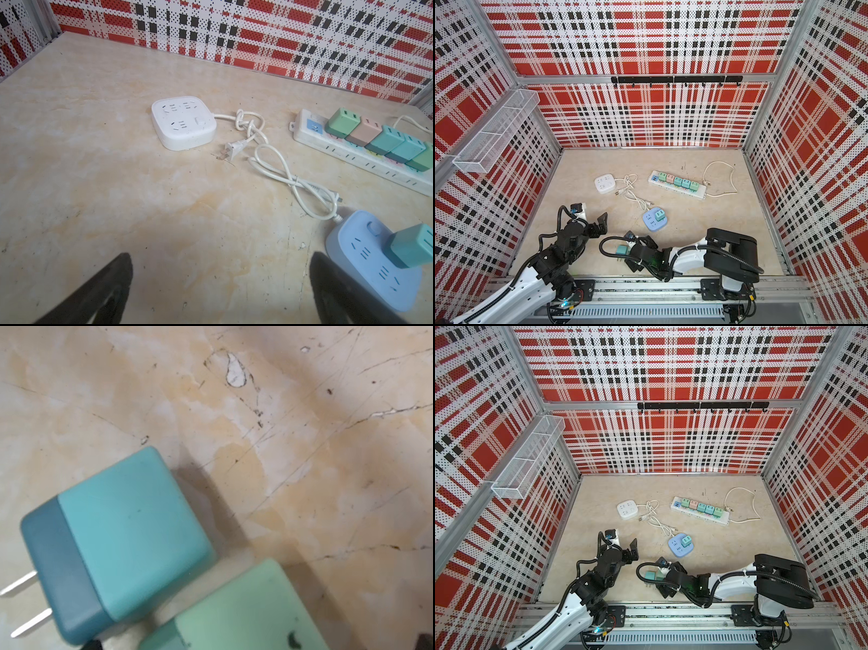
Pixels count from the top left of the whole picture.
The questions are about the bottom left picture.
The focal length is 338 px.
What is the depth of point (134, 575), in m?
0.094
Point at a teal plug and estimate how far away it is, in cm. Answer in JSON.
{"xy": [126, 534], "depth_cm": 9.8}
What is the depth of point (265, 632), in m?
0.090
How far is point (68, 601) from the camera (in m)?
0.092
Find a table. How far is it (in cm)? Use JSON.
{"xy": [288, 330], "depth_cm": 15.6}
